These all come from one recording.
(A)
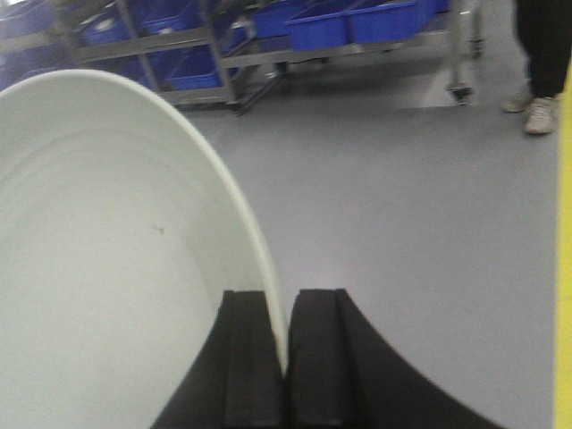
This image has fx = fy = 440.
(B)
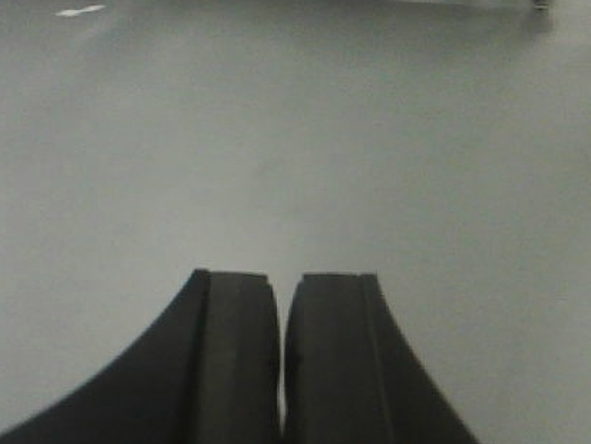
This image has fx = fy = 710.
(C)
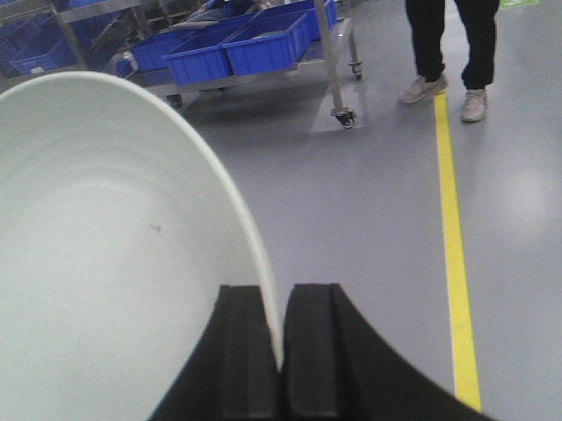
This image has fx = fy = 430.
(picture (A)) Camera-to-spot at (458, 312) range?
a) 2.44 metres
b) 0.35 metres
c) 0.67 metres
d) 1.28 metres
d)
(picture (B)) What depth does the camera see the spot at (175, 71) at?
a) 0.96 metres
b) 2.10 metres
b)
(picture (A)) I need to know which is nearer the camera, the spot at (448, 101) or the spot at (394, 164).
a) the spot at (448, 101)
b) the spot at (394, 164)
b)
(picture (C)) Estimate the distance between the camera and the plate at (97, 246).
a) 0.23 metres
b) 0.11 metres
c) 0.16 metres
c)
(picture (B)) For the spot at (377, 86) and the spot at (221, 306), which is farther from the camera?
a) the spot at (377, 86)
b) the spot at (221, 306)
a)
